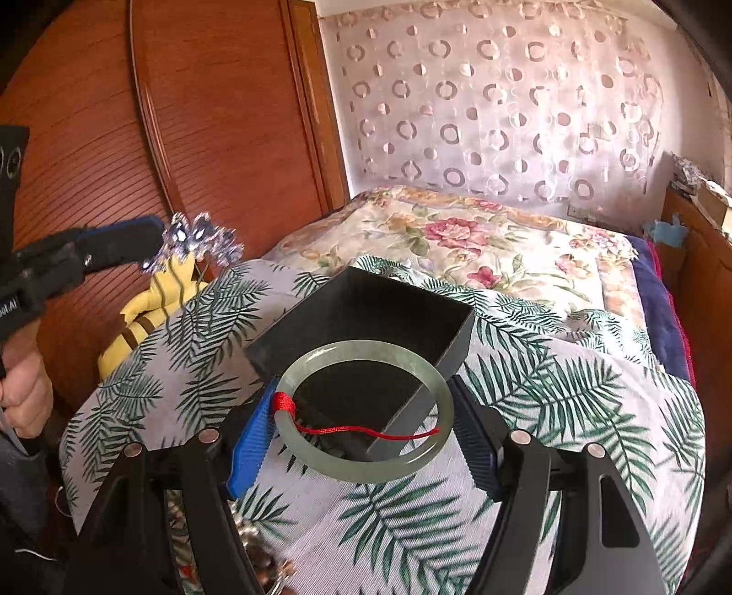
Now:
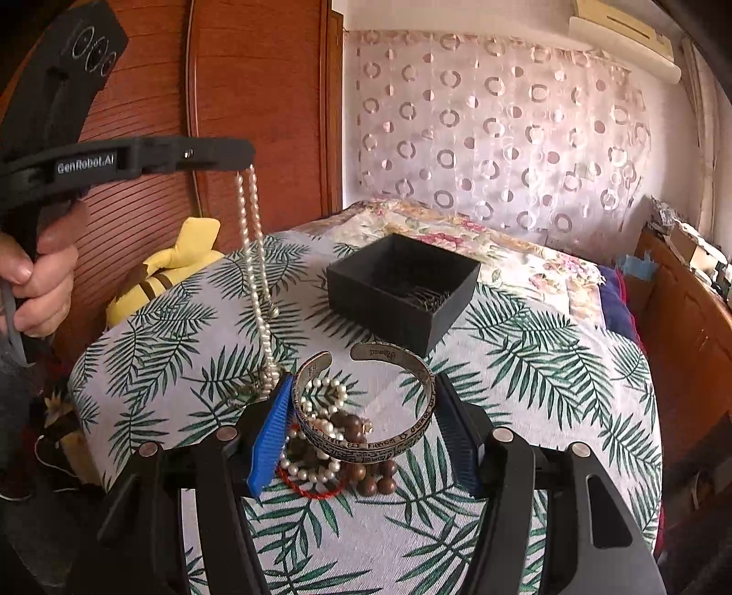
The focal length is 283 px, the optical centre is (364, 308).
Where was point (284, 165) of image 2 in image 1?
[269, 170]
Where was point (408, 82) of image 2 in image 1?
[395, 58]
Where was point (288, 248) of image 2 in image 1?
[246, 288]
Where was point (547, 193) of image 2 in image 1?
[563, 158]
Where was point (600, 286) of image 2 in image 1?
[633, 262]
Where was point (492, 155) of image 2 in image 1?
[498, 124]
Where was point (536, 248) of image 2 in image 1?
[559, 223]
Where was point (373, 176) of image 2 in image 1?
[376, 162]
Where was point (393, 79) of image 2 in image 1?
[380, 58]
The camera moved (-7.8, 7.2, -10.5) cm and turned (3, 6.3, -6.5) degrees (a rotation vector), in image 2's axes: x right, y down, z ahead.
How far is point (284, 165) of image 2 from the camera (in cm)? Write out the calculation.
In image 1: (269, 170)
Lens distortion: too large to triangulate
Estimated depth ≈ 108.0 cm
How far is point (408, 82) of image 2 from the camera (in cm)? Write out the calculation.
In image 1: (395, 58)
Lens distortion: too large to triangulate
Estimated depth ≈ 156.9 cm
